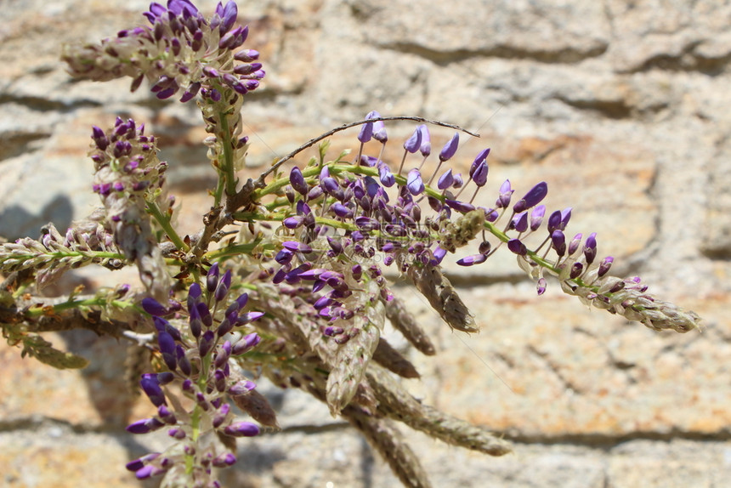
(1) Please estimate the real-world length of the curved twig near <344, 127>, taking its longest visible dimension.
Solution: The length of the curved twig near <344, 127> is about 0.086 meters.
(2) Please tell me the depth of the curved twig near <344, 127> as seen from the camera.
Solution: Seen from the camera, the curved twig near <344, 127> lies at a depth of 0.402 meters.
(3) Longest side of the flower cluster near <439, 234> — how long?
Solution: The longest side of the flower cluster near <439, 234> is approximately 0.167 meters.
